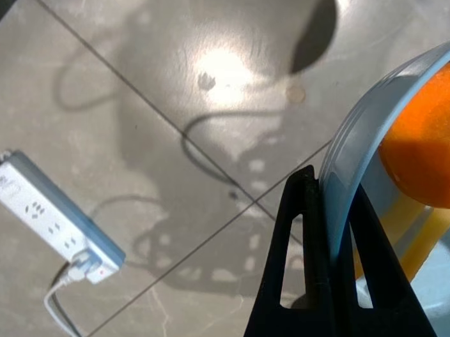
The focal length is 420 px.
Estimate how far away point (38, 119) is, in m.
0.536
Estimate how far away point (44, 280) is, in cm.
66.3
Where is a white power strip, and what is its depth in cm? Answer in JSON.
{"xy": [25, 191], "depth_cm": 55.2}
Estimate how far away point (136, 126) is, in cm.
54.8
